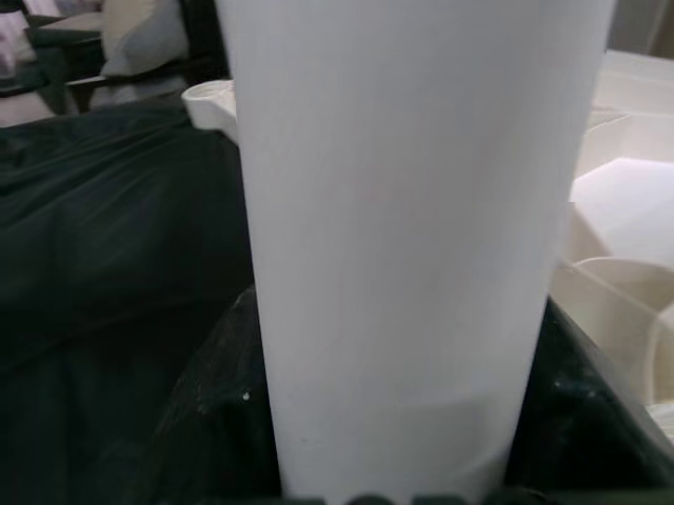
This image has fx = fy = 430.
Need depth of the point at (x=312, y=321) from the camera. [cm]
5.3
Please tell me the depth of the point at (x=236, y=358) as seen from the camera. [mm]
61
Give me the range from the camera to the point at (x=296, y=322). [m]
0.054
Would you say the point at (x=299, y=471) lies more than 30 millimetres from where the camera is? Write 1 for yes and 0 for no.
1
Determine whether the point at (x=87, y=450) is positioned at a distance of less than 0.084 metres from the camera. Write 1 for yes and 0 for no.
0
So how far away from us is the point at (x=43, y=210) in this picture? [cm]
34.8
